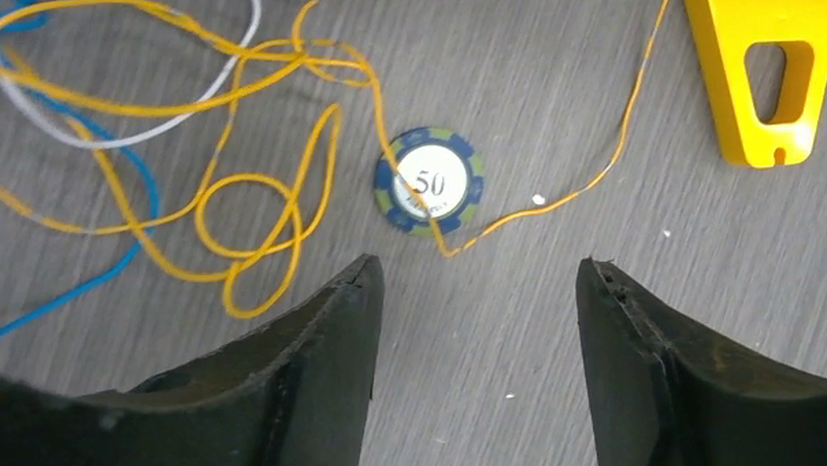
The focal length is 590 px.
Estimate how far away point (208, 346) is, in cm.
20.1
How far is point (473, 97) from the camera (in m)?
0.220
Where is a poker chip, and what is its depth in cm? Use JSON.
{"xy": [441, 167], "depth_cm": 21.6}
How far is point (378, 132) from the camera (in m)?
0.209
